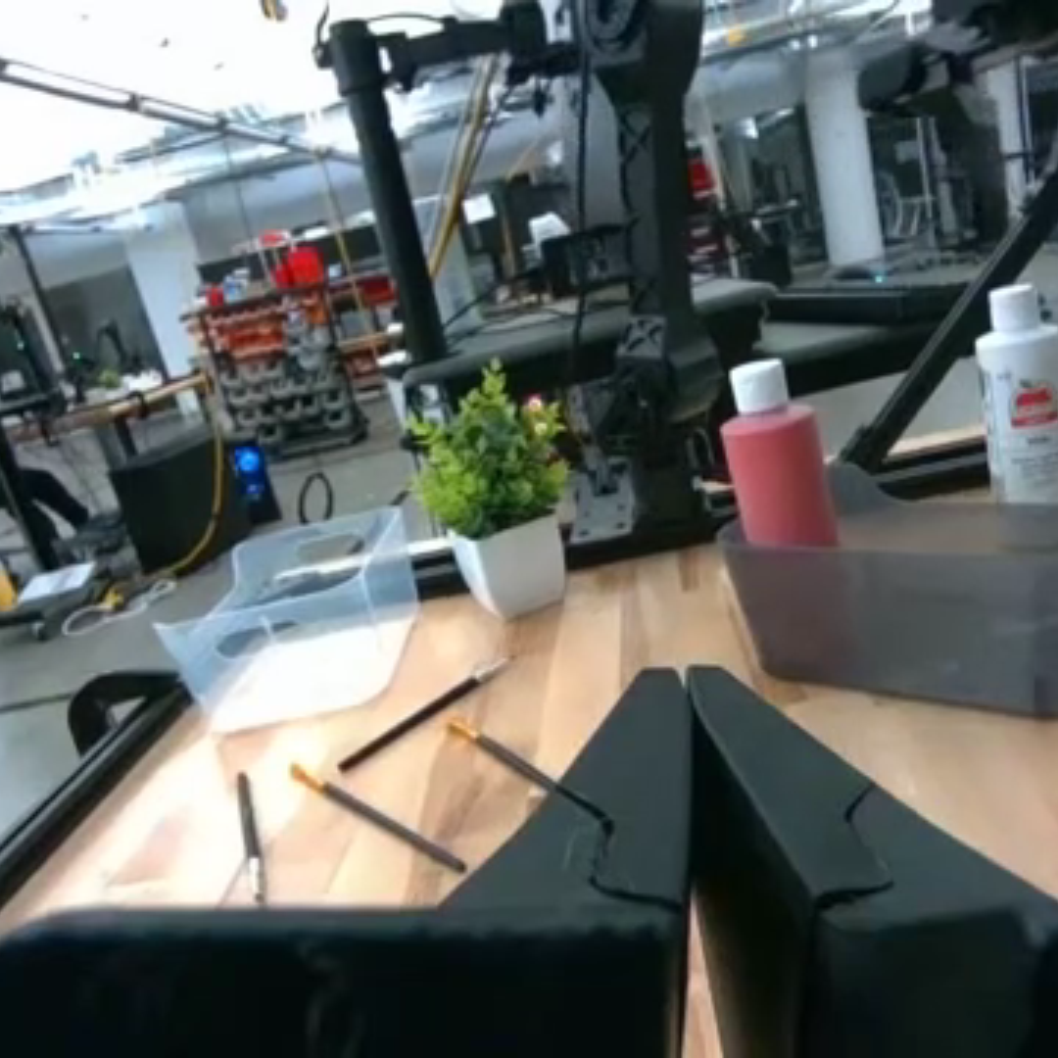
From the camera's view, to reach the white bottle at <1021, 351>, which way must the red bottle at <774, 442> travel horizontally?
[A] right
[B] left
[A]

in this photo, which way does the red bottle at <774, 442> have to slide to end up at the grey bin at <977, 601>: right or left?
[A] left
[B] right
[B]

The white bottle at <1021, 351> won't move. To reach it, does the grey bin at <977, 601> go up or down in the image?
[A] down
[B] up
[B]

Considering only width, is the red bottle at <774, 442> narrow enough to pass between fingers opened to 8 cm?
[A] Yes
[B] No
[A]

With respect to the picture, does the red bottle at <774, 442> head down or up to reach the grey bin at <977, 601>?
[A] down
[B] up
[A]

